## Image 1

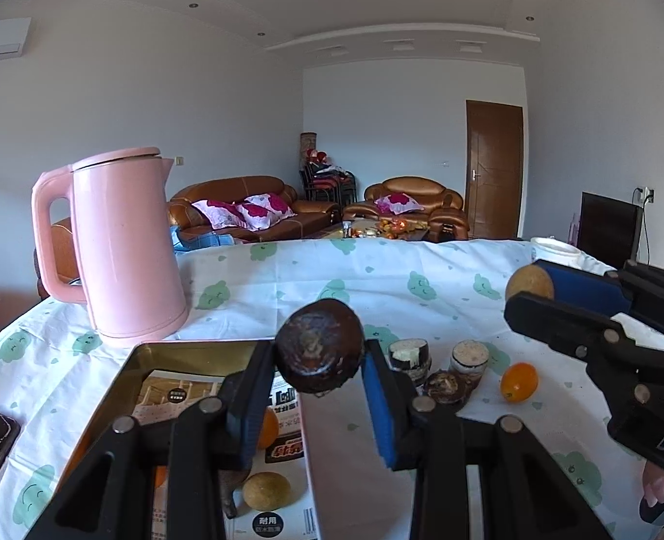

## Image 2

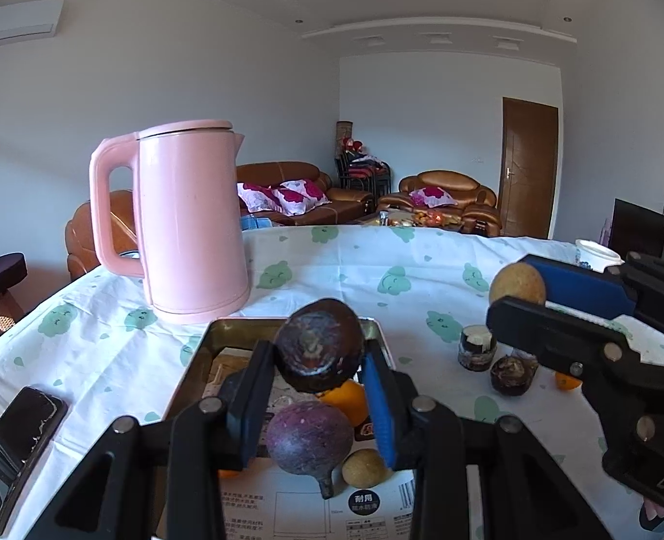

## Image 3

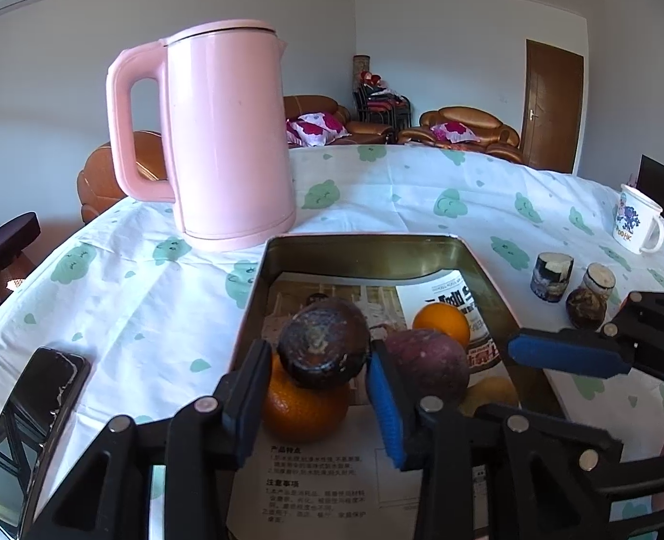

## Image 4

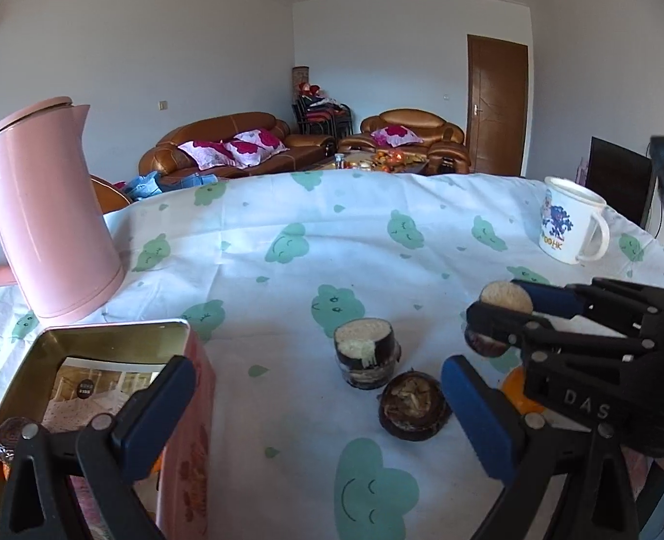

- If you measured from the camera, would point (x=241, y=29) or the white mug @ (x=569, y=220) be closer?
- the white mug @ (x=569, y=220)
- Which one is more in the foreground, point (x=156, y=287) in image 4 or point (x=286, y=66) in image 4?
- point (x=156, y=287) in image 4
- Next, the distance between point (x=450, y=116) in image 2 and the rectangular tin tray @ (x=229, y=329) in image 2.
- approx. 451.7 cm
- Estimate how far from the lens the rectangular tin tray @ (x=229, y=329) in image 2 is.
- approx. 25.6 cm
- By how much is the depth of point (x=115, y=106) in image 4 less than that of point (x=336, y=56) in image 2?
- 230.6 cm
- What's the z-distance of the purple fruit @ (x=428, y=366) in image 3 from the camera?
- approx. 11.6 cm
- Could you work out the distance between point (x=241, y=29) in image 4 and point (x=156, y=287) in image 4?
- approx. 393.3 cm
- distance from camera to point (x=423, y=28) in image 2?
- approx. 274.4 cm
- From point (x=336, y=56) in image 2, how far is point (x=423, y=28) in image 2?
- approx. 174.5 cm
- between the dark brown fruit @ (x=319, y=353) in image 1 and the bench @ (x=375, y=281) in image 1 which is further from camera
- the bench
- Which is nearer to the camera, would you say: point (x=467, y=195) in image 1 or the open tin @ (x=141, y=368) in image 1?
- the open tin @ (x=141, y=368) in image 1
